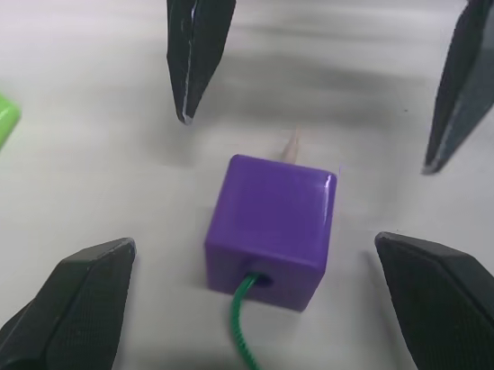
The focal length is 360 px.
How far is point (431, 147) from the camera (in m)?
0.095
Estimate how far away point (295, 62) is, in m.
0.158
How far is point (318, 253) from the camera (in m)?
0.076
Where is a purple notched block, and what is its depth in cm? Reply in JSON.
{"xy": [271, 224], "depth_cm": 8.1}
